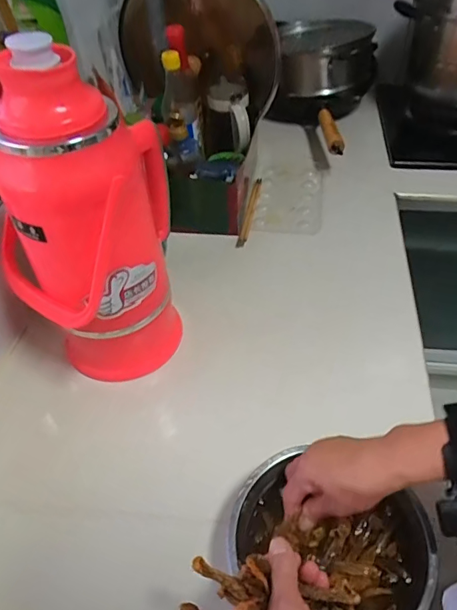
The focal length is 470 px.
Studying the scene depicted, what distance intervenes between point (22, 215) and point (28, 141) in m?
0.074

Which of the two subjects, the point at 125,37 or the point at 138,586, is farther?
the point at 125,37

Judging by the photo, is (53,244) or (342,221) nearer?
(53,244)

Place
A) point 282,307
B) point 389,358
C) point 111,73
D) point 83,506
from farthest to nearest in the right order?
point 111,73 → point 282,307 → point 389,358 → point 83,506

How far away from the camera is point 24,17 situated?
2.434 feet

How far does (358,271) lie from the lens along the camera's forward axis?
760 mm

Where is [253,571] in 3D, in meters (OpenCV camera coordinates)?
(0.019, 0.206, 0.356)

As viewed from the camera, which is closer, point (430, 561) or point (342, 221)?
point (430, 561)

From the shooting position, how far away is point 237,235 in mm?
834

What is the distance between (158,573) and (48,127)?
446 mm

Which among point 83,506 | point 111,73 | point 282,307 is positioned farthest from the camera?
point 111,73

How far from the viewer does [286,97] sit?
3.553 feet

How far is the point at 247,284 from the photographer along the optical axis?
2.475ft

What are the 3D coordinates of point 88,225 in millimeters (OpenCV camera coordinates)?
(-140, -79, 488)

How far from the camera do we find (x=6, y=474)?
0.569 metres

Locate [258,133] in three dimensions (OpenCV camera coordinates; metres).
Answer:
(0.068, -0.377, 1.048)

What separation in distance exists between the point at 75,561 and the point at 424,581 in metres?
0.359

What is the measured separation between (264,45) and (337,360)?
0.683 m

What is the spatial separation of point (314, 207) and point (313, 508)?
589 millimetres

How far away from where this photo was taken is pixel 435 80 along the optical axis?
0.968 meters

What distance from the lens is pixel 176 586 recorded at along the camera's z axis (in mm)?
462

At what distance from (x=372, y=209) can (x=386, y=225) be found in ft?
0.136

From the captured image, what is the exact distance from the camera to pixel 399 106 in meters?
1.097
